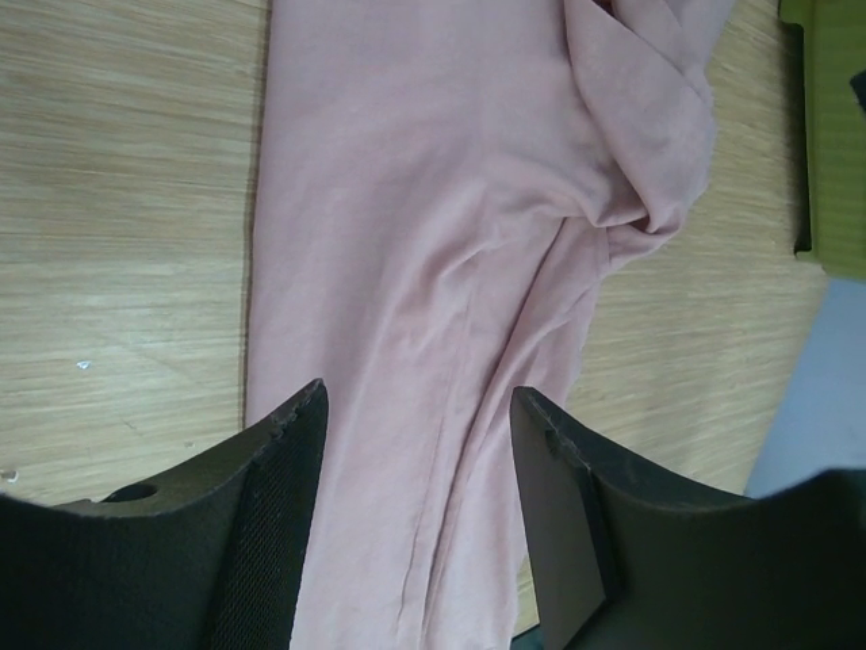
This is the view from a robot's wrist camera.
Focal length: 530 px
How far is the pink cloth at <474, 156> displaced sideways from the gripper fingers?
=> 2.4 centimeters to the right
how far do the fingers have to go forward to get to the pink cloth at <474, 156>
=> ~15.2 centimeters
